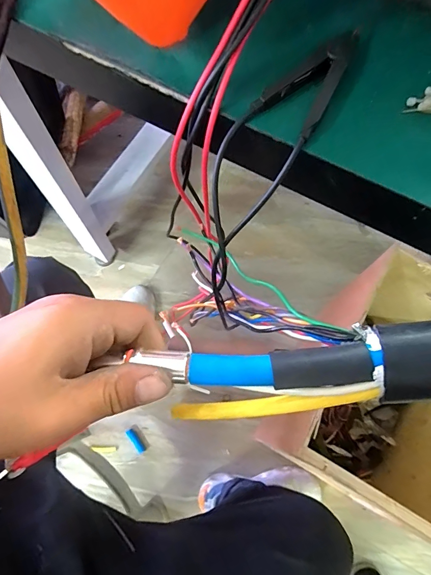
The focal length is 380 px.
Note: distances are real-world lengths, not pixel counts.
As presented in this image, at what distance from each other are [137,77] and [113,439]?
891 mm

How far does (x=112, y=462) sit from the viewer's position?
0.915m

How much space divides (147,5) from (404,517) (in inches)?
22.93

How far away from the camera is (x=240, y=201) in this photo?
1.214m

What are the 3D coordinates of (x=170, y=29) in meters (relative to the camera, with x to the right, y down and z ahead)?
(-0.026, -0.148, 0.215)

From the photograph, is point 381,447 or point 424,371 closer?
point 424,371

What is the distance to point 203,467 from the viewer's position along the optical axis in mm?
920

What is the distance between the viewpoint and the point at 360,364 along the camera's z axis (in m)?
0.182

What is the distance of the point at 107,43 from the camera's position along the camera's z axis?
0.227 m

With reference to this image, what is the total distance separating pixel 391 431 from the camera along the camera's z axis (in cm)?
84.1

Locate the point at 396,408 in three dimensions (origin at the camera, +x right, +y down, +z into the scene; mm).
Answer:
(419, 281, 872)

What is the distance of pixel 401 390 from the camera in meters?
0.185

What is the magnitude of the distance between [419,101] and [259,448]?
34.13 inches

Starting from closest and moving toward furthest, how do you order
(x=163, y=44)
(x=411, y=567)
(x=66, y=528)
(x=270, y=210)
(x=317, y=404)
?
(x=317, y=404), (x=163, y=44), (x=66, y=528), (x=411, y=567), (x=270, y=210)

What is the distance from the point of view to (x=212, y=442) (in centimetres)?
93.8

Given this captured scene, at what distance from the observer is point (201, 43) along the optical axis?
228mm

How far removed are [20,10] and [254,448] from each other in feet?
3.024

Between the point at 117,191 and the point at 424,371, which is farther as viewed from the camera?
the point at 117,191

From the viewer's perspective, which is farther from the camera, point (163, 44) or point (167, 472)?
point (167, 472)

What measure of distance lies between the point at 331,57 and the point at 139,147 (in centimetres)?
83.5

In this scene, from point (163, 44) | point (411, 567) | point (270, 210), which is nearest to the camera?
point (163, 44)

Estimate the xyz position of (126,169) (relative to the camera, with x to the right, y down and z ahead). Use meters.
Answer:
(-0.224, -0.297, 0.946)

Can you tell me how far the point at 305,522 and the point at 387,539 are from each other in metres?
0.612
